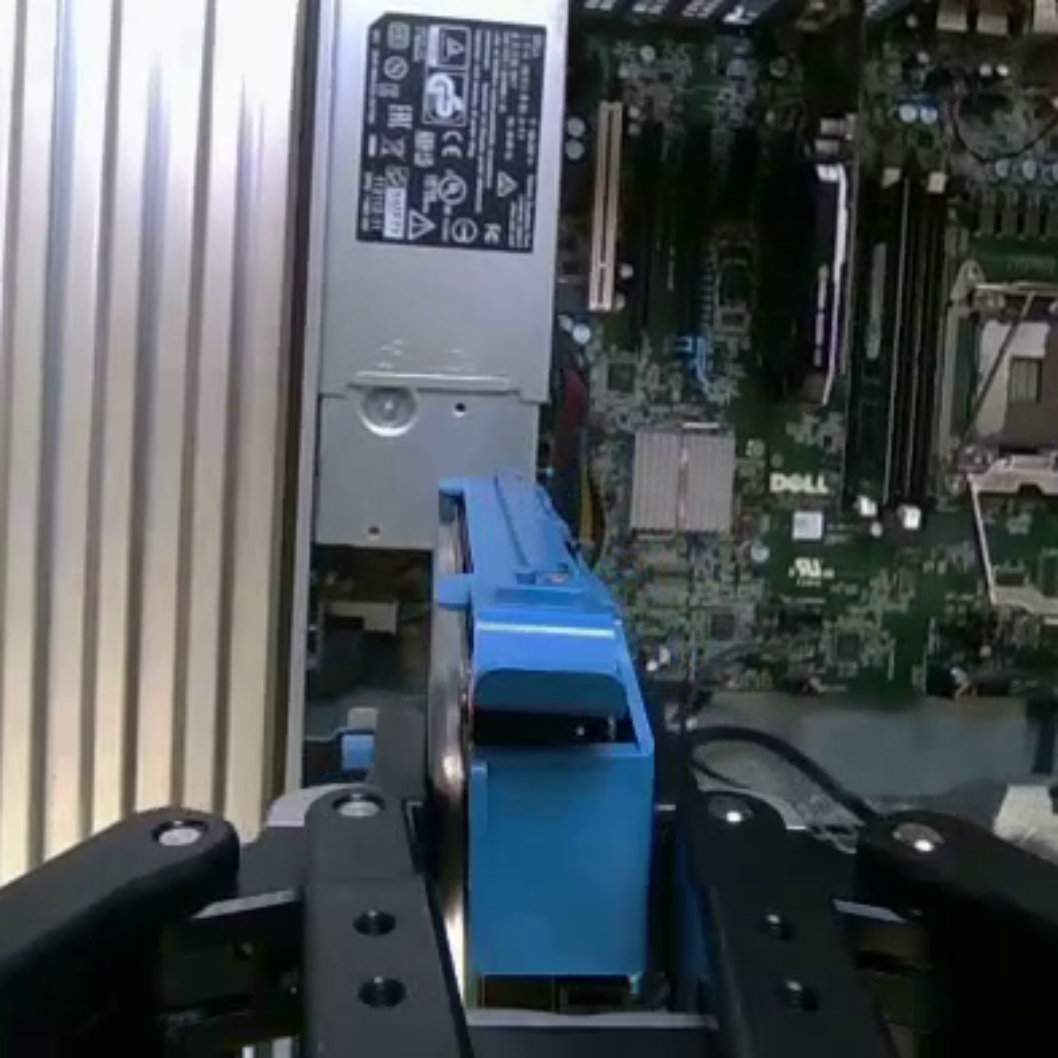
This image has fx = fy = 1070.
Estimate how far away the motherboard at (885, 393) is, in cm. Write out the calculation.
Real span: about 29.2 cm
Edges: (866, 695), (911, 15)
Apparent span = sqrt((911 - 866)^2 + (695 - 15)^2) = 681 px
Depth = focal length * real span / apparent span = 1070 * 29.2 / 681 = 45.9 cm
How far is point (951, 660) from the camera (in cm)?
47.0
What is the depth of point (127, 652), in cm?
46.3
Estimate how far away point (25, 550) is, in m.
0.46
